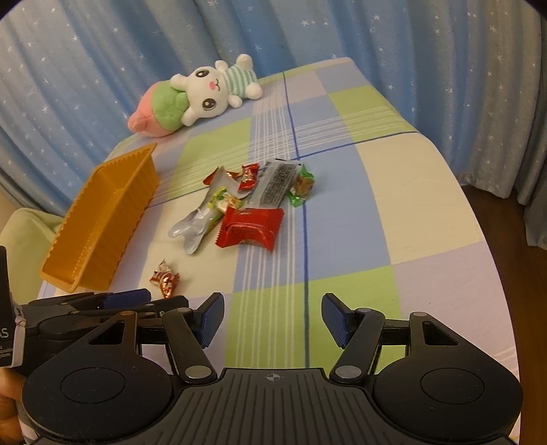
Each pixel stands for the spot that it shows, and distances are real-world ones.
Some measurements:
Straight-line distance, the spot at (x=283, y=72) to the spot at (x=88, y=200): 547mm.
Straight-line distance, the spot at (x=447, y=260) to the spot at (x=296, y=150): 234mm.
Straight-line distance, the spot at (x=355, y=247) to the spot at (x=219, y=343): 148mm.
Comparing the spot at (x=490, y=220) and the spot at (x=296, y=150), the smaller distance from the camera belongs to the spot at (x=296, y=150).
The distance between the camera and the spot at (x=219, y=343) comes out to 212mm.
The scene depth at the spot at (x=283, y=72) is 555mm.
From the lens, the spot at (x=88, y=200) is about 421mm away.
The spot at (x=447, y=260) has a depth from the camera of 178mm.
